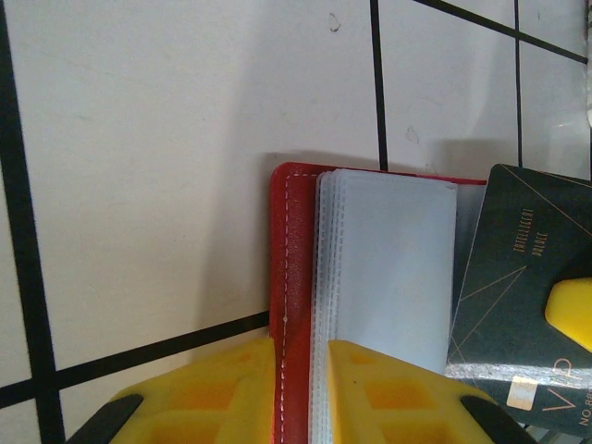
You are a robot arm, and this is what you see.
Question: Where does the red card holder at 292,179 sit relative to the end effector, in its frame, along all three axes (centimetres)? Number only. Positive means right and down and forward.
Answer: -0.2, -4.1, 1.9

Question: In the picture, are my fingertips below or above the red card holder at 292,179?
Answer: below

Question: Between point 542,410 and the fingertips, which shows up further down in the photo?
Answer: point 542,410

